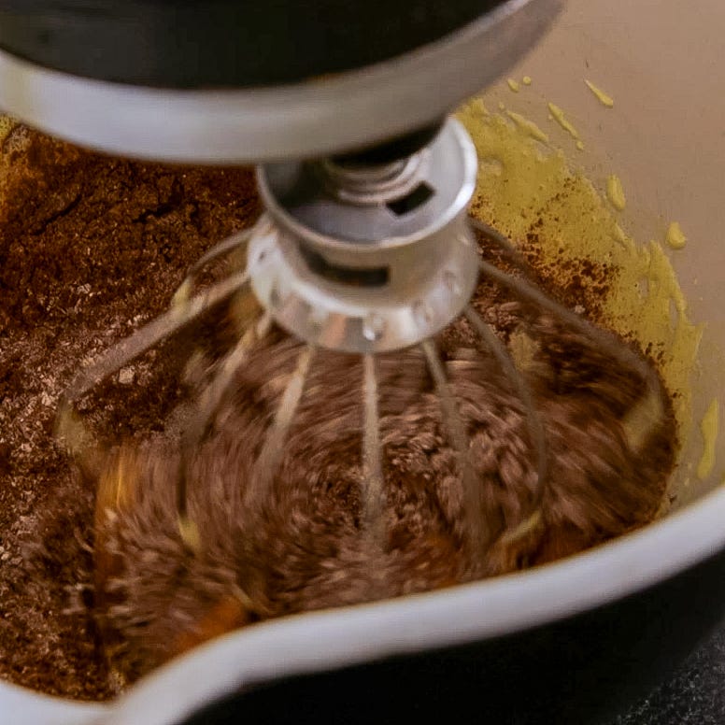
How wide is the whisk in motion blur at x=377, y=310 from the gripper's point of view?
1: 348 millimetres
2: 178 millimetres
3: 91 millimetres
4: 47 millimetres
3
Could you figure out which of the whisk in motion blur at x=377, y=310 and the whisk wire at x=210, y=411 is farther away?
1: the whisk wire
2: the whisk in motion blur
1
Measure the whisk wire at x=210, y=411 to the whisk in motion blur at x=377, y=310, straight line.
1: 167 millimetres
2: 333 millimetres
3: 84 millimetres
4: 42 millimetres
3
